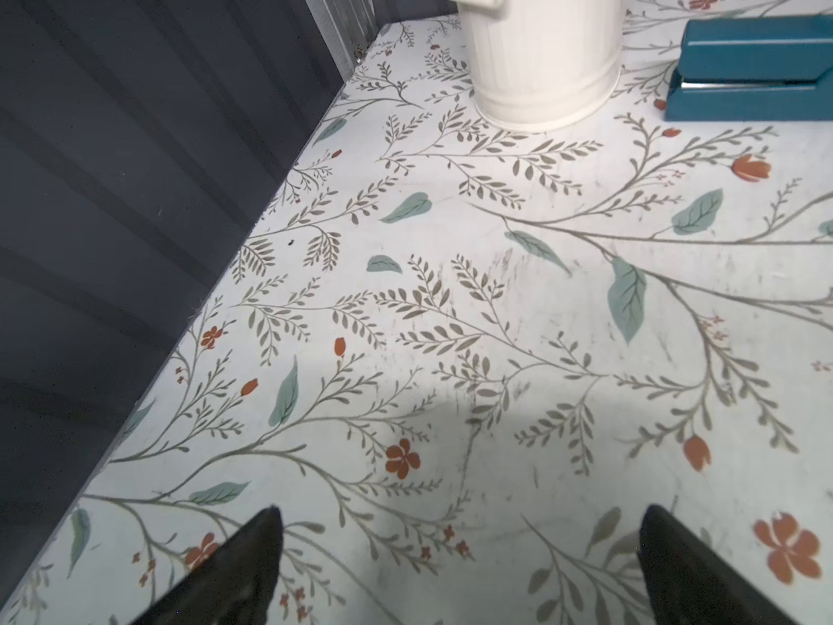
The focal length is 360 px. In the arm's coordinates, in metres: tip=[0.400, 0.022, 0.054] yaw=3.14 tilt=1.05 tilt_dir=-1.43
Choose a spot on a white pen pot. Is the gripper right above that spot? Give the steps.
White pen pot: pixel (542, 48)
Where the gripper would land: (483, 540)
Gap right in the image ~ 0.050 m
Gap up in the image ~ 0.198 m
Image right, in the arm's axes = (cos(yaw), sin(yaw)) = (cos(3.14), sin(3.14)) = (-1.000, 0.002)
Image up, in the arm's axes = (-sin(yaw), cos(yaw)) = (-0.002, -1.000)
Move = gap right * image right + gap up * image up = 0.050 * (-1.000, 0.002) + 0.198 * (-0.002, -1.000) = (-0.050, -0.198) m
Target = tip + move = (0.400, 0.022) + (-0.050, -0.198) = (0.350, -0.176) m
Length of the move = sqrt((-0.050)**2 + (-0.198)**2) = 0.204 m
Lined up (within 0.02 m)? 0.204 >= 0.02, so no
